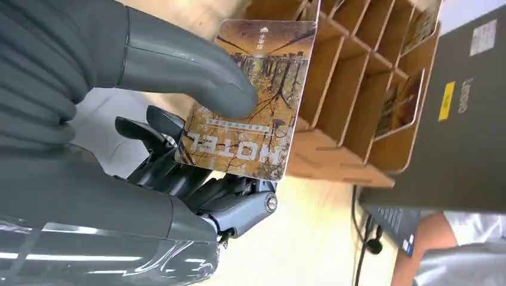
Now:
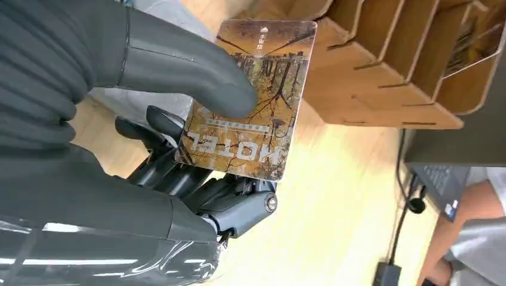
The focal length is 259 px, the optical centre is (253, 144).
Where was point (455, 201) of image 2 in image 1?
[411, 235]
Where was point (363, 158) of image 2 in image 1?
[317, 204]
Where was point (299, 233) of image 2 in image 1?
out of view
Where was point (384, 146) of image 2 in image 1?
[338, 190]
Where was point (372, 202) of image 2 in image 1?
[330, 248]
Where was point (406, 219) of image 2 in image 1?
[365, 259]
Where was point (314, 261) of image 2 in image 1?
out of view
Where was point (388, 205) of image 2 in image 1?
[346, 248]
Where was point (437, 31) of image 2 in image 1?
[367, 94]
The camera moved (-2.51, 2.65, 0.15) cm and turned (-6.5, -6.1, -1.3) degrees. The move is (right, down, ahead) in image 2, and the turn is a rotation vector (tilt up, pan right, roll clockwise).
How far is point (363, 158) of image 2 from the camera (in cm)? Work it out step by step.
Same point in image 1: (317, 204)
Lens distortion: small
With the camera's turn undone = (317, 204) rotated by (6.5, 6.1, 1.3) degrees = (344, 177)
Shift in x = 344 - 363 = -19 px
Pixels from centre = 344 - 253 = 91 px
Depth = (focal length * move right - pixels from centre * move ahead) / shift = (259 * (-2.51) - 91 * 0.15) / (-19) = (-650.09 - 13.65) / (-19) = -663.74 / (-19) = 34.9 cm
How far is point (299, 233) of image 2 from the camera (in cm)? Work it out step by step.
Same point in image 1: out of view, so can't triangulate
Depth ≈ 29.1 cm
